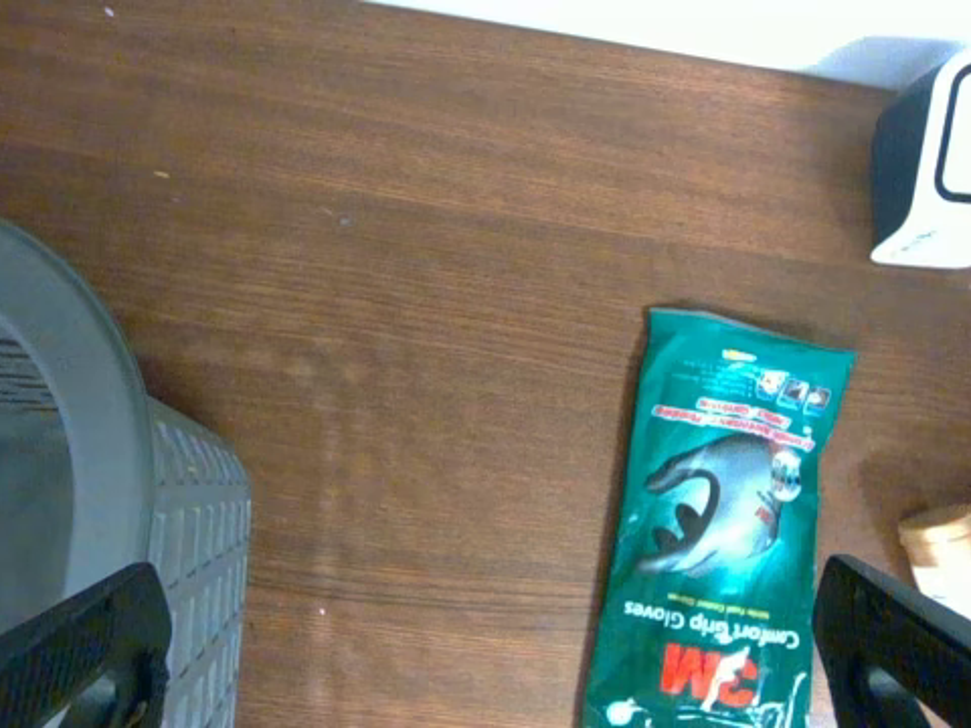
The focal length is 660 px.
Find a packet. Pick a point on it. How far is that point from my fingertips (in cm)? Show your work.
Where the fingertips would meet: at (489, 597), depth ≈ 9.5 cm
Packet: at (702, 654), depth ≈ 40.5 cm
Forward = object depth − fingertip depth = 40.5 − 9.5 = 31.0 cm
Right of the fingertips ≈ 12.9 cm
Down from the fingertips ≈ 14.5 cm
Total distance = √(forward² + right² + down²) = √(31.0² + 12.9² + 14.5²) = 36.6 cm
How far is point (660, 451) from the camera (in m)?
0.433
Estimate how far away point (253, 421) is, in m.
0.427
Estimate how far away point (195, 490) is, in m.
0.259
